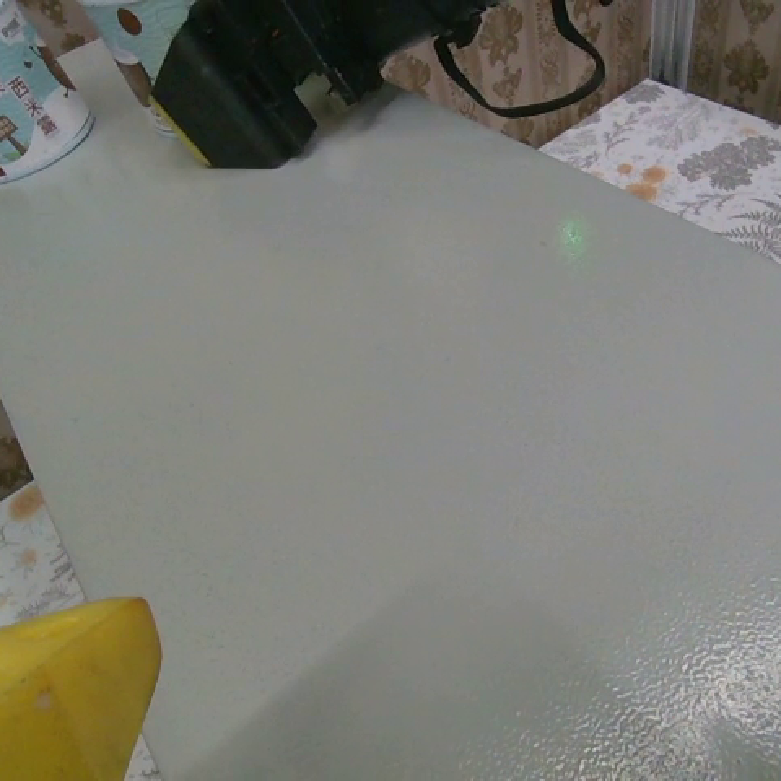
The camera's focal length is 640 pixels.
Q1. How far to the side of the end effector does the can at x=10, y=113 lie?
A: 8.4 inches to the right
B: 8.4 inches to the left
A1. B: 8.4 inches to the left

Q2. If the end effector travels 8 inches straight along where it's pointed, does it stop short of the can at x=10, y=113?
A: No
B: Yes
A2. B: Yes

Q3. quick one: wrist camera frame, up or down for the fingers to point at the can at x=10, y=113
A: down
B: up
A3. B: up

